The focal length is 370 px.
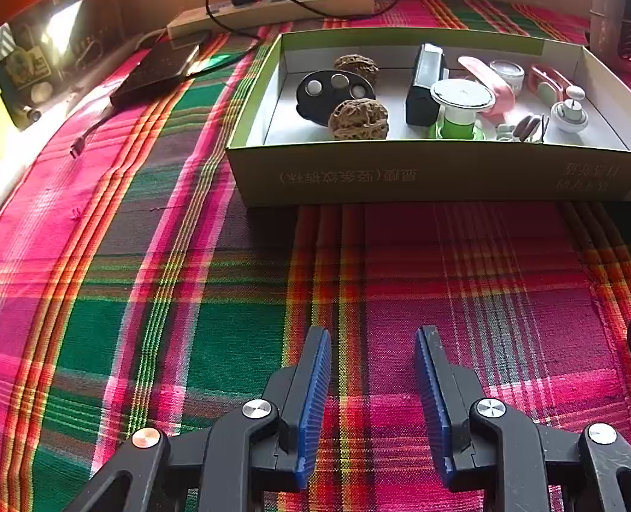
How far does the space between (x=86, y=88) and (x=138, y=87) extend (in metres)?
0.17

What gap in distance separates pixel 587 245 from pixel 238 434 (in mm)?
162

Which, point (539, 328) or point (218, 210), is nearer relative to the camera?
point (539, 328)

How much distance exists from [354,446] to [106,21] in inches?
23.98

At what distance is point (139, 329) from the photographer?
0.476 feet

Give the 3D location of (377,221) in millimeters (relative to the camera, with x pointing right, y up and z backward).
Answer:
(27, 15, -162)

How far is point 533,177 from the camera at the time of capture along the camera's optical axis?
143 mm

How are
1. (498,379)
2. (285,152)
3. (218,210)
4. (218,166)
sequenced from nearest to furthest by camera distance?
(498,379)
(285,152)
(218,210)
(218,166)

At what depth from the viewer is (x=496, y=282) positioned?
0.14m

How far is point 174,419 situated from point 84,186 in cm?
17.9

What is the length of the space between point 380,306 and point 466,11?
1.399 feet

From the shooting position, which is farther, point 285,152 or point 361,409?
point 285,152

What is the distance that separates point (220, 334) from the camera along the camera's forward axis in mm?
139

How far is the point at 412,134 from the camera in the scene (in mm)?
196

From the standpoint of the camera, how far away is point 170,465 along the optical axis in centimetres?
6.8

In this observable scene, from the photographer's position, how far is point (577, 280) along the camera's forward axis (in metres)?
0.13

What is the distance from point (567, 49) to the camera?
0.20 m

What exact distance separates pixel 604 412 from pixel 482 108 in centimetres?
14.4

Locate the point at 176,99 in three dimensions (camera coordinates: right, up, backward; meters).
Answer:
(-0.116, 0.124, -0.268)

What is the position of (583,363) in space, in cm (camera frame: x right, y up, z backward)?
(9.8, -4.2, -10.7)

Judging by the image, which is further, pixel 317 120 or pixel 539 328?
pixel 317 120

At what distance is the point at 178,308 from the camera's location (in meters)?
0.15

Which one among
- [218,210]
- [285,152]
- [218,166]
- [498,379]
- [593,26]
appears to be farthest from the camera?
[593,26]
